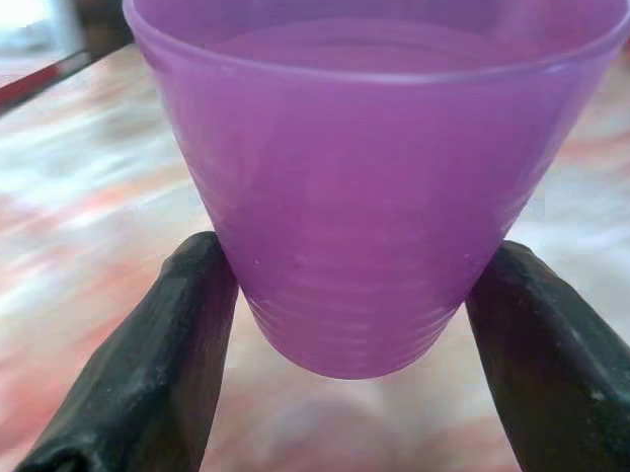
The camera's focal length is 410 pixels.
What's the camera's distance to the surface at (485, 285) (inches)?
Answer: 3.2 inches
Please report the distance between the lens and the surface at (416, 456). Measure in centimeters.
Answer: 13.4 centimeters
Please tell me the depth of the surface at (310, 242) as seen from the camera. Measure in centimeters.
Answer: 6.0 centimeters
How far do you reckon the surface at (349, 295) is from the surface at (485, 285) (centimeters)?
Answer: 3.1 centimeters
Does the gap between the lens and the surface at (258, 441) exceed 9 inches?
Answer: no
